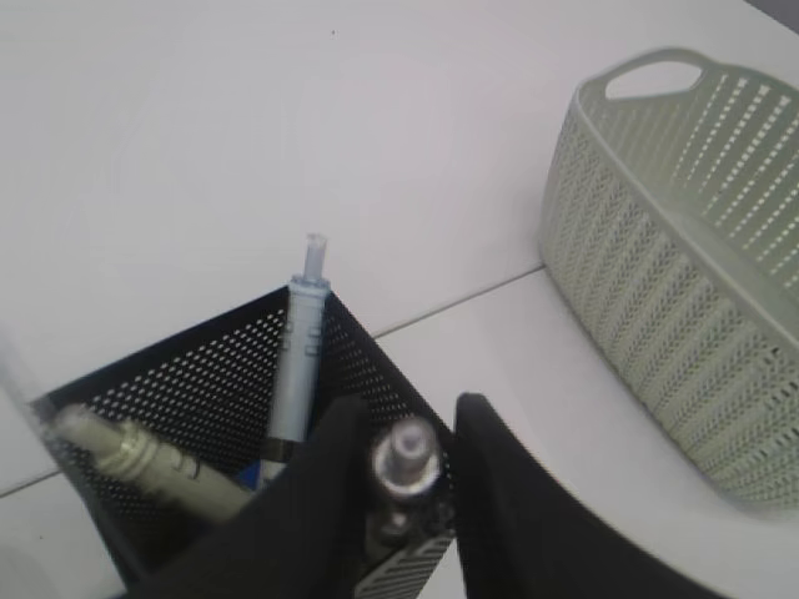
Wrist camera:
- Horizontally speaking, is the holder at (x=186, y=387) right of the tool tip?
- No.
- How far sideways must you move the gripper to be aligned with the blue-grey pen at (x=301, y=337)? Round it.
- Looks like 1 in to the left.
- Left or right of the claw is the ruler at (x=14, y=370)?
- Easy: left.
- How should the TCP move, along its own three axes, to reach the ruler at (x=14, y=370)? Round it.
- It's 6 in to the left, 2 in down and 4 in forward.
